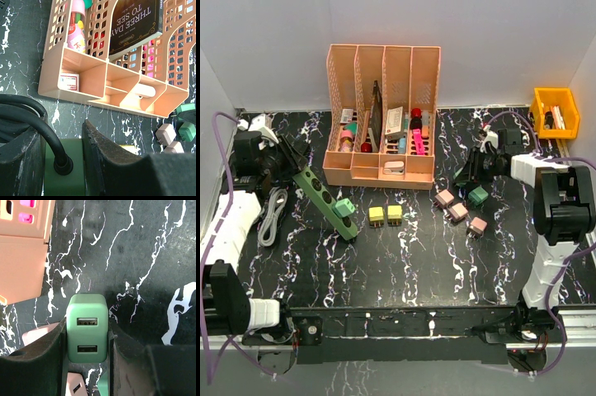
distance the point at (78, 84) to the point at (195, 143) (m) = 0.467
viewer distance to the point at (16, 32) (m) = 0.296
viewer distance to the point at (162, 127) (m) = 0.498
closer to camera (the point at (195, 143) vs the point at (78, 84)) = point at (78, 84)
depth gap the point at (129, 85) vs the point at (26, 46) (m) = 0.056
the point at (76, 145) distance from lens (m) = 0.118
